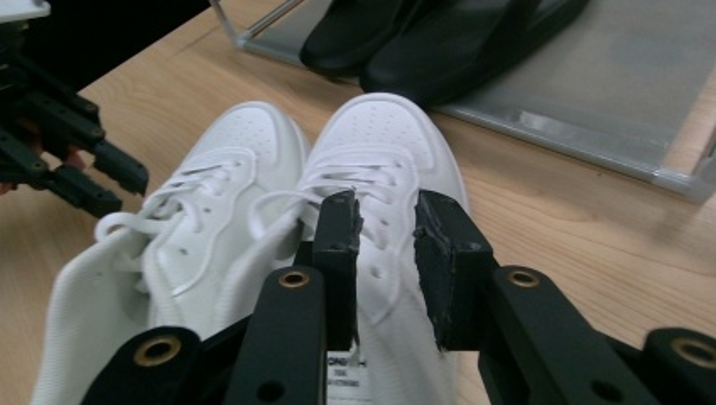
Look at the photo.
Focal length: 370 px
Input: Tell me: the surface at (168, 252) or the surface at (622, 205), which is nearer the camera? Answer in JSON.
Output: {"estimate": "surface at (168, 252)"}
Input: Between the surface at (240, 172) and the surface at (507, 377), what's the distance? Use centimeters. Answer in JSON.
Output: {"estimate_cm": 17.5}
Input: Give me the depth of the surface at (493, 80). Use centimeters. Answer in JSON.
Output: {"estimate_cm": 30.3}
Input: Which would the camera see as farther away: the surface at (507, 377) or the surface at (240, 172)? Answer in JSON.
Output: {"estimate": "surface at (240, 172)"}
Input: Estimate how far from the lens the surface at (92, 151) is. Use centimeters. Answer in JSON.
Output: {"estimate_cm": 24.6}
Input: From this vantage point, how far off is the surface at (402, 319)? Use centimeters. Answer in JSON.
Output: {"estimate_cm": 9.9}
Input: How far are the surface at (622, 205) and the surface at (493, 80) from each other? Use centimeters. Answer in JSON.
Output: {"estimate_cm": 14.1}
